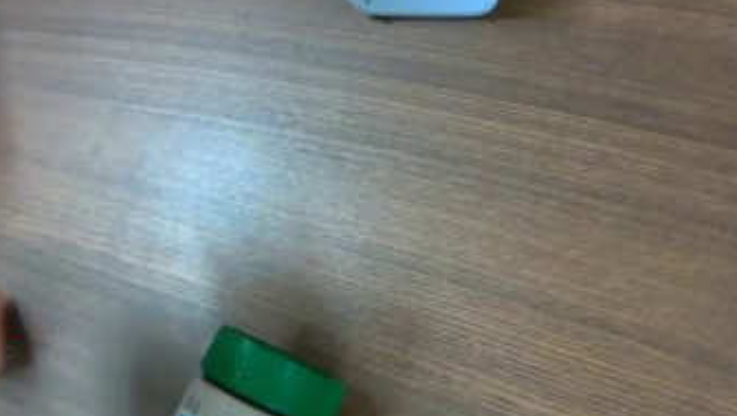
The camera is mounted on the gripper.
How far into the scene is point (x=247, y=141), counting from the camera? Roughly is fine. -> About 42 cm.
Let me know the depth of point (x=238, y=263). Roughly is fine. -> About 40 cm.
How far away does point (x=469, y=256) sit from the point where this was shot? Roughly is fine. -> About 36 cm.
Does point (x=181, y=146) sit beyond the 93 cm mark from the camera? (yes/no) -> No.
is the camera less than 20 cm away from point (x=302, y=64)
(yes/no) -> No.
